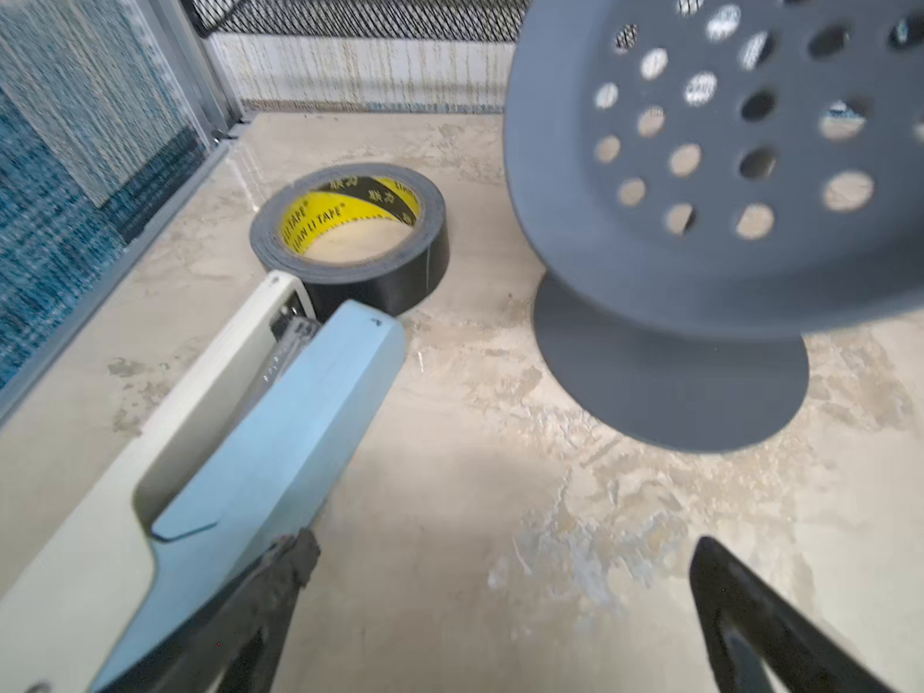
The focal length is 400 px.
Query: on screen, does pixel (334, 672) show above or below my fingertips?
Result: Below
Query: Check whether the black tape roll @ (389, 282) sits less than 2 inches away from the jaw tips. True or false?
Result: False
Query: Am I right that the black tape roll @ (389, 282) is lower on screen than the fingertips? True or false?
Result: False
